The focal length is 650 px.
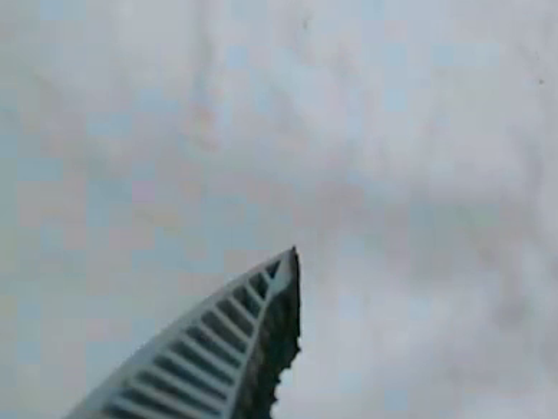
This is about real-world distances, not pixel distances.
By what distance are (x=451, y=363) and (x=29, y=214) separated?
0.342ft

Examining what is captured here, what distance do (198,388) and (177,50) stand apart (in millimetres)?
80

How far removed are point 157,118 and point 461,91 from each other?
6.8cm

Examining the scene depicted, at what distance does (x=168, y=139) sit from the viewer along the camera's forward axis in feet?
0.491

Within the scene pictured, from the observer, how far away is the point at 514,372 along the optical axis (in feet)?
0.479

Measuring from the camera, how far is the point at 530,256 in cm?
14.0

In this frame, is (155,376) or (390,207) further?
(390,207)

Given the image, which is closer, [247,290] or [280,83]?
[247,290]

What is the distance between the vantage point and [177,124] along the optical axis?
149 millimetres

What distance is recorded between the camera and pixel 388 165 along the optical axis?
141 mm

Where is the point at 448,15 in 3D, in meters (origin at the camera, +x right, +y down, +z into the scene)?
(0.036, -0.041, 0.132)

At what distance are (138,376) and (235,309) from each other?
0.063ft

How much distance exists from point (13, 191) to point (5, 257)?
0.016 meters

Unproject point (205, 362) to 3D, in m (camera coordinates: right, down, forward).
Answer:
(-0.011, 0.022, 0.098)

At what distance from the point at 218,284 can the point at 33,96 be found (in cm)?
6.1

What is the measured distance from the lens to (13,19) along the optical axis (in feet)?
0.494

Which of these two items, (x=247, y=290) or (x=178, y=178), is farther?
(x=178, y=178)

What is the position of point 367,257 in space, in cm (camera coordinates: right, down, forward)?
(2.0, 1.1, 14.7)

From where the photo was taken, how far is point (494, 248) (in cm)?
14.1

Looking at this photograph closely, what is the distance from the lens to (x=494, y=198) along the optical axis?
13.8 centimetres

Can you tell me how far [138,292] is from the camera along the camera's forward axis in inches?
6.26
